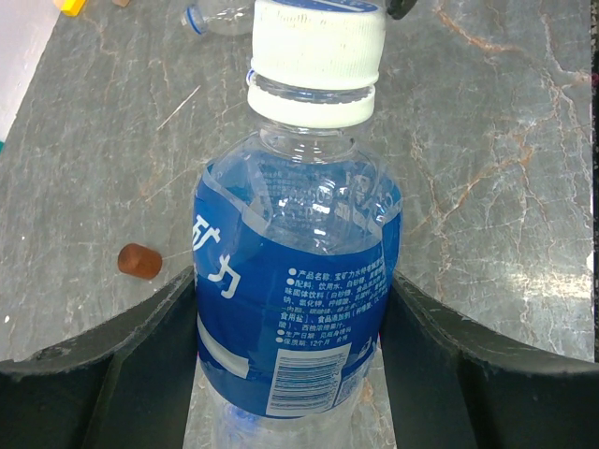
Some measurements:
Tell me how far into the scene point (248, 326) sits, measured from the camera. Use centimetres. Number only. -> 10.7
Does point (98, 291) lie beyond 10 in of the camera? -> Yep.
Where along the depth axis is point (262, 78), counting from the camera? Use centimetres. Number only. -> 8.9
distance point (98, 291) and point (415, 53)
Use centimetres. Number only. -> 38.3
